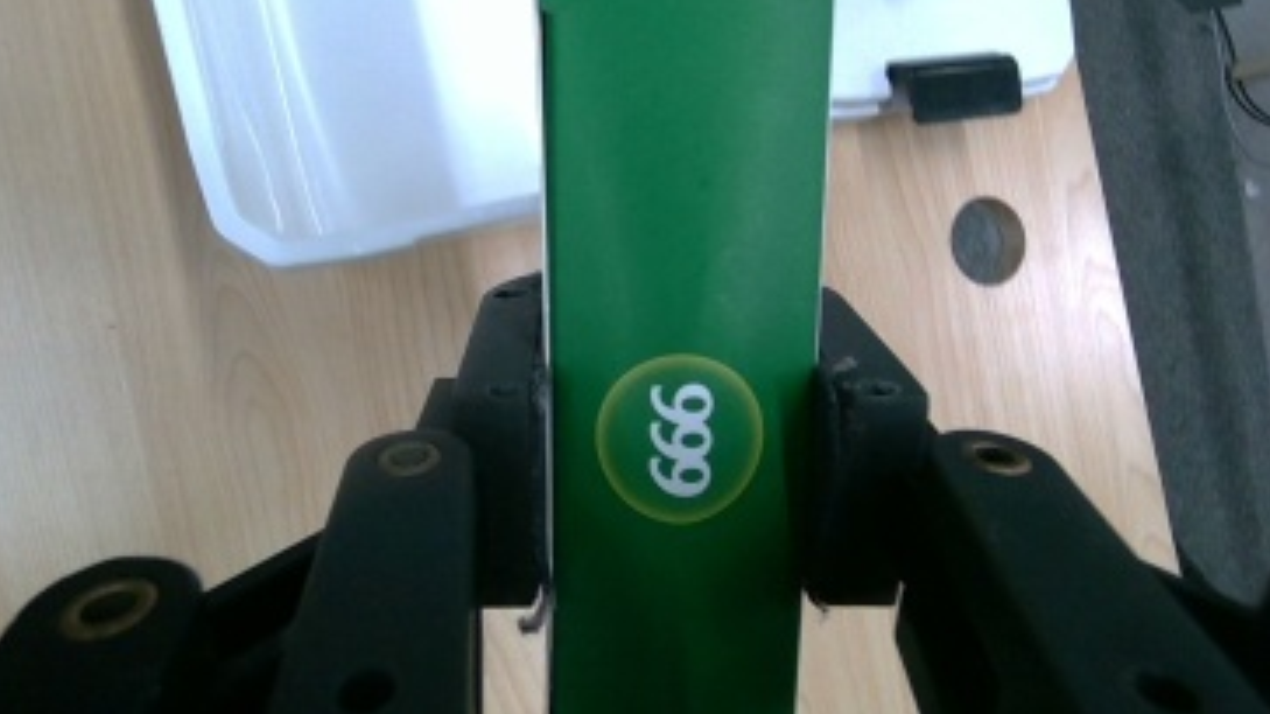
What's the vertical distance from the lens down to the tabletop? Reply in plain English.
The camera is at 355 millimetres.
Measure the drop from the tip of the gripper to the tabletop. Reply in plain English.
The drop is 247 millimetres.
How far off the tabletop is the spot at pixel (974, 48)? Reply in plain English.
It's 29 millimetres up.
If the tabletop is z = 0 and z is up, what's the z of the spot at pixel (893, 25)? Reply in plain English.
Its height is 28 millimetres.
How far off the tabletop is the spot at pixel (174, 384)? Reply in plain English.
It's 0 millimetres up.
